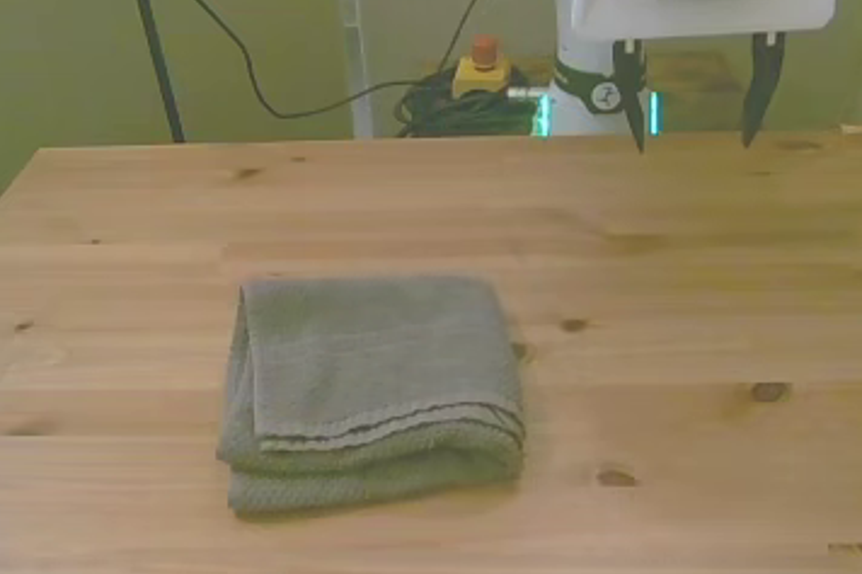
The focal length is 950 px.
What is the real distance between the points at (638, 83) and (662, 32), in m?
0.046
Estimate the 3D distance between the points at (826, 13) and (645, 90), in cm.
14.4
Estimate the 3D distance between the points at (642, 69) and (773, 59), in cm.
10.0
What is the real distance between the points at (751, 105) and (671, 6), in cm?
10.9
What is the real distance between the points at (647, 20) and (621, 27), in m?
0.020
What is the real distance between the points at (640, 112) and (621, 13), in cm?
8.5
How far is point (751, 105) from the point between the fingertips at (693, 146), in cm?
5.7
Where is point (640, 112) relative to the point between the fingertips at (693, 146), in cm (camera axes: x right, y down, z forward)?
-4.8, -2.6, -2.3
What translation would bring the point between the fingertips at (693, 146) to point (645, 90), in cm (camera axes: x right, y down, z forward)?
-4.6, -4.2, -3.2
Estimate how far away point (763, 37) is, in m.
0.726
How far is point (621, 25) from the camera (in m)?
0.717
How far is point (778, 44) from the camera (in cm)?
72.8
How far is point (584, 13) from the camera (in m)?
0.712
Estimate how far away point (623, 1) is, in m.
0.709
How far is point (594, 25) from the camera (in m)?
0.718
